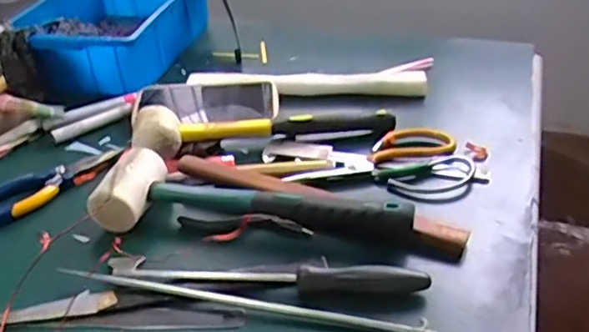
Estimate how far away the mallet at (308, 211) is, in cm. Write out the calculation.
Opposite edges: (88, 196), (414, 207)
Physical span ≈ 29.3 cm
Span in pixels = sqrt((414 - 88)^2 + (207 - 196)^2) = 326 px
Focal length ≈ 590 px
Depth = focal length * physical span / span in pixels = 590 * 29.3 / 326 = 53.0 cm
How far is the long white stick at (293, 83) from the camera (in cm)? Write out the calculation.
Opposite edges: (187, 83), (428, 83)
Physical span ≈ 29.9 cm
Span in pixels = 428 - 187 = 241 px
Depth = focal length * physical span / span in pixels = 590 * 29.9 / 241 = 73.2 cm
